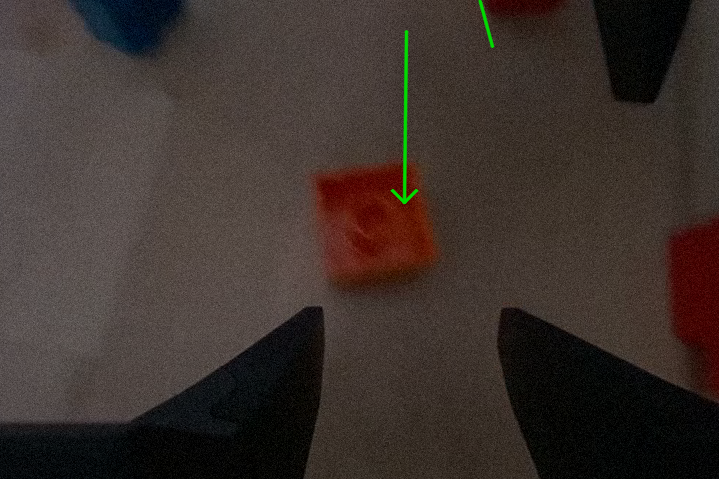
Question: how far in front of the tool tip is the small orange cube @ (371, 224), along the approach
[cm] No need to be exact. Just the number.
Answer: 4

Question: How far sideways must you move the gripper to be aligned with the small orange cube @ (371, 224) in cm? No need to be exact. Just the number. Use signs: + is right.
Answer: -1

